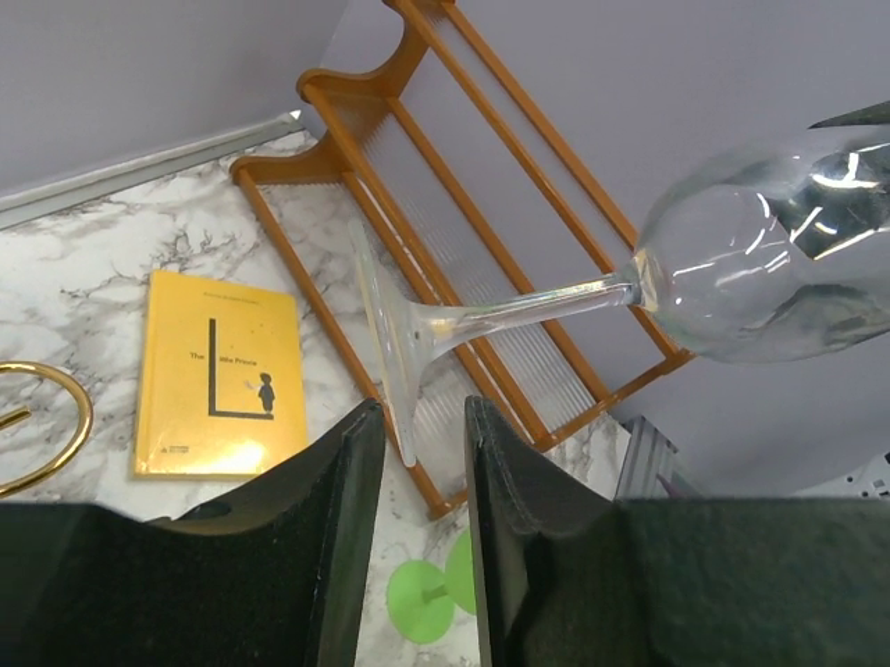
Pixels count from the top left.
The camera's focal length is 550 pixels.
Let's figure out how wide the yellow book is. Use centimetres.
about 15 cm

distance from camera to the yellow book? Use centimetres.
about 51 cm

